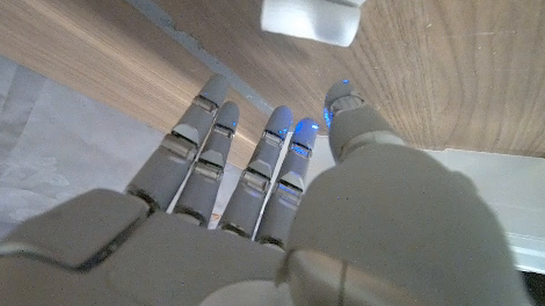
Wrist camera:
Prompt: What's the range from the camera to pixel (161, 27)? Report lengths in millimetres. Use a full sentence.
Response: From the viewpoint of this photo, pixel (161, 27) is 198 millimetres away.

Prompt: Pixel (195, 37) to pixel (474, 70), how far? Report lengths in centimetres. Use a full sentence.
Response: The vector from pixel (195, 37) to pixel (474, 70) has a length of 19.6 centimetres.

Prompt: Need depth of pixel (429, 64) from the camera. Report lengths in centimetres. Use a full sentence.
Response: From the lens, pixel (429, 64) is about 19.2 centimetres away.

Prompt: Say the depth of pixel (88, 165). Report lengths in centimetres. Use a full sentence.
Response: Relative to the camera, pixel (88, 165) sits at a depth of 36.0 centimetres.

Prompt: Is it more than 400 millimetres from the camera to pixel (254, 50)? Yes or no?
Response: No

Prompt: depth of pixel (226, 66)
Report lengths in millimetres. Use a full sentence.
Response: Along the camera's viewing axis, pixel (226, 66) is 233 millimetres out.

